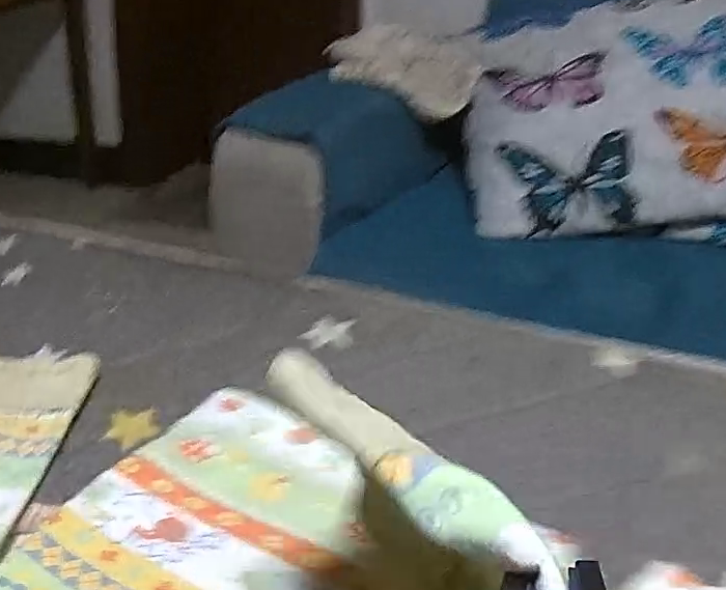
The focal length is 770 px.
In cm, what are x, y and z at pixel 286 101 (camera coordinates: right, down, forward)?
(-13.0, -30.9, 121.2)

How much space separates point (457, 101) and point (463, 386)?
3.562 ft

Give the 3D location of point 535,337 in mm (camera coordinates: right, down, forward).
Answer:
(82, 20, 361)

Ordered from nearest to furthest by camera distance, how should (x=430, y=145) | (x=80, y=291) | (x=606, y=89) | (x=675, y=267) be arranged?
(x=80, y=291), (x=675, y=267), (x=606, y=89), (x=430, y=145)

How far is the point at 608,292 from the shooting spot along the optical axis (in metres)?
1.05

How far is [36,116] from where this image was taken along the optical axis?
2464mm

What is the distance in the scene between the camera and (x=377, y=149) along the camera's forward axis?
1.22m

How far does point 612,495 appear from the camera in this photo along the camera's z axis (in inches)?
10.43

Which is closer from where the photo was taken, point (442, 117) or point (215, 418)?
point (215, 418)

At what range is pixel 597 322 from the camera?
980 mm

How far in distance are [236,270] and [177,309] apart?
0.05m

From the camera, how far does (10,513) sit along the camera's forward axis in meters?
0.26

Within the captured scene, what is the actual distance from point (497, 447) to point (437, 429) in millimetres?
26

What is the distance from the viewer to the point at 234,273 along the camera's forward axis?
1.403 feet

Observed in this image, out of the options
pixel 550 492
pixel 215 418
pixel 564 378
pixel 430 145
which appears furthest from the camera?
pixel 430 145

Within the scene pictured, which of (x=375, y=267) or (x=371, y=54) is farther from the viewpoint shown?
(x=371, y=54)

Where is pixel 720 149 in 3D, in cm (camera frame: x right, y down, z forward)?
(57.3, -25.3, 115.9)

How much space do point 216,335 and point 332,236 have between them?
0.83m

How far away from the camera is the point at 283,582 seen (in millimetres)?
238

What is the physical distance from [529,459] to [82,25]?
2.34 metres

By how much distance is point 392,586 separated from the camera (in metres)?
0.23

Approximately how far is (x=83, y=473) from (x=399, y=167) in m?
1.06

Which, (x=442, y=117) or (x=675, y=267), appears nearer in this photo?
(x=675, y=267)
